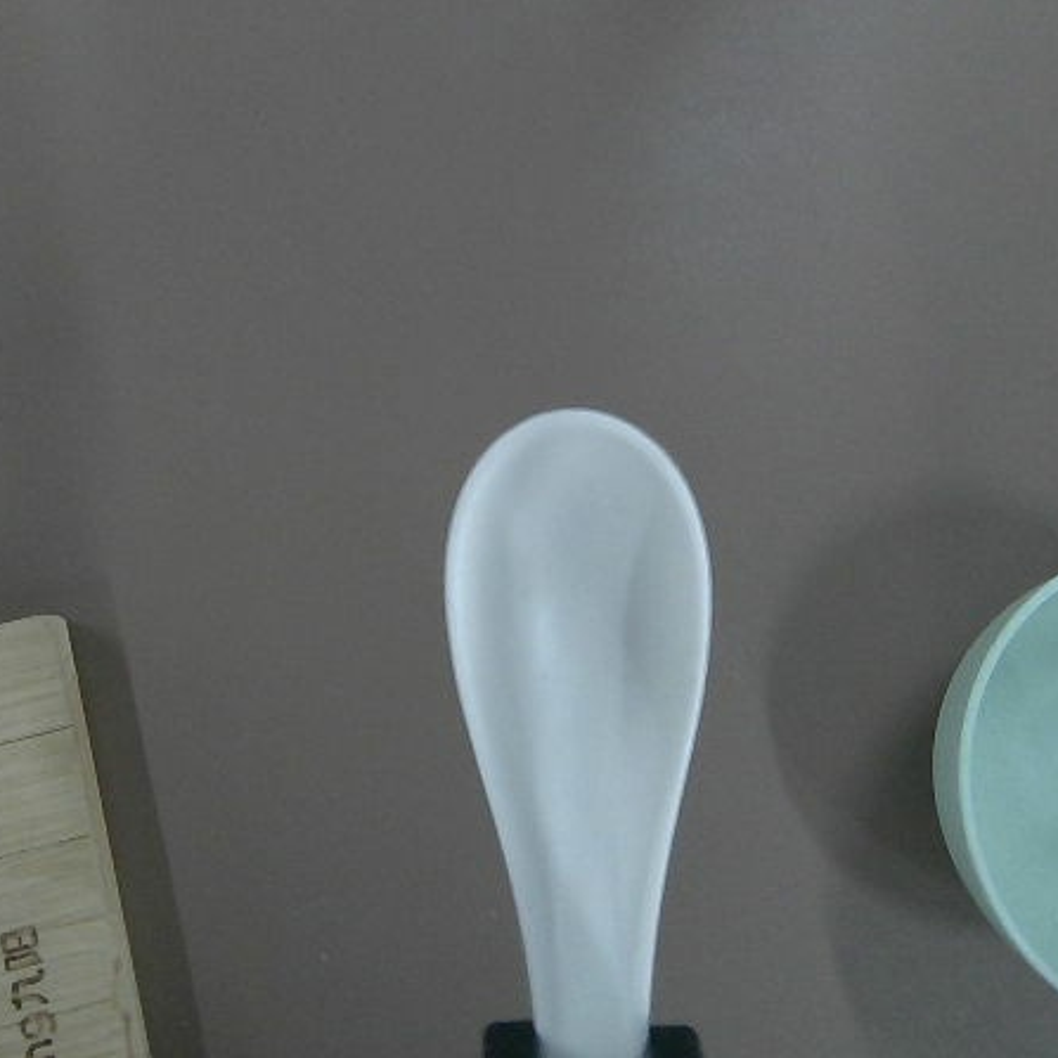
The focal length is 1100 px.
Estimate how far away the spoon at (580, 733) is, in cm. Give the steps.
Real size: about 3.2 cm
Edge pixels: (469, 733), (694, 733)
Size in pixels = 694 - 469 = 225 px
Distance = focal length * real size / size in pixels = 1100 * 3.2 / 225 = 15.6 cm
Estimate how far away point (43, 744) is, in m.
0.311
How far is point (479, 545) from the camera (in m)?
0.175
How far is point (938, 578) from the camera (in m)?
0.361
